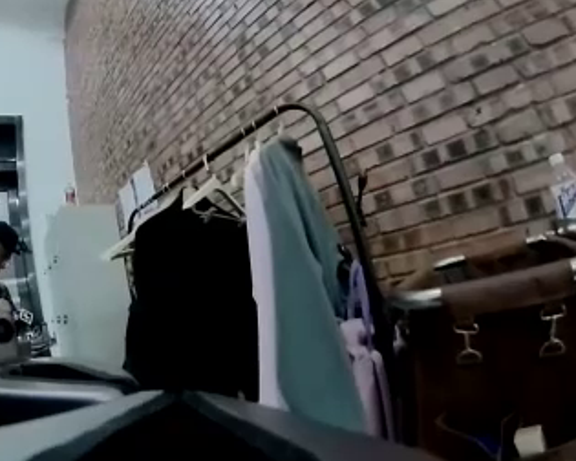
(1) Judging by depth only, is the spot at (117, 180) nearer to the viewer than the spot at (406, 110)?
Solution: no
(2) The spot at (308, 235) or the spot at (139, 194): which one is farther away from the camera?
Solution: Of the spot at (308, 235) and the spot at (139, 194), the one with the larger depth is the spot at (139, 194).
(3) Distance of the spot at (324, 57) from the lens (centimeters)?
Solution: The spot at (324, 57) sits 87 centimeters from the camera.
